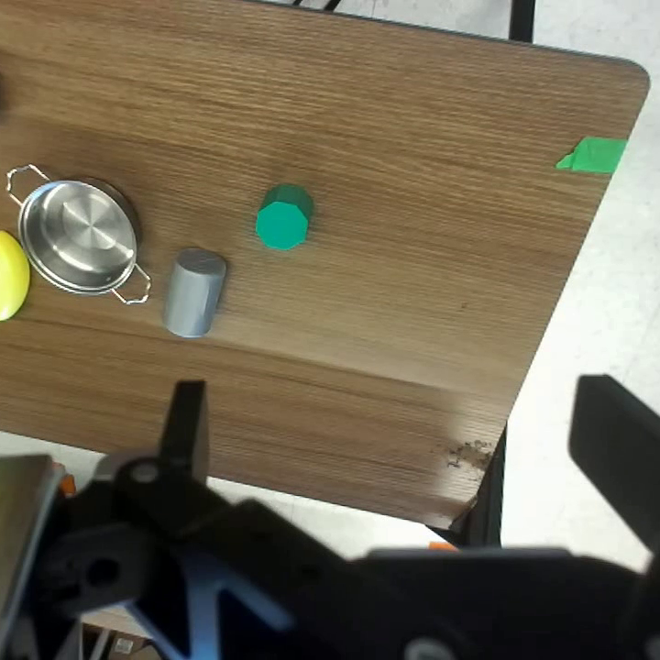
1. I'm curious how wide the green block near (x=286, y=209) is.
roughly 3.8 centimeters
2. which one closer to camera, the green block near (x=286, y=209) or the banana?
the green block
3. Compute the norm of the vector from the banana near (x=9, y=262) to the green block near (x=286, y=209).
roughly 25.5 centimeters
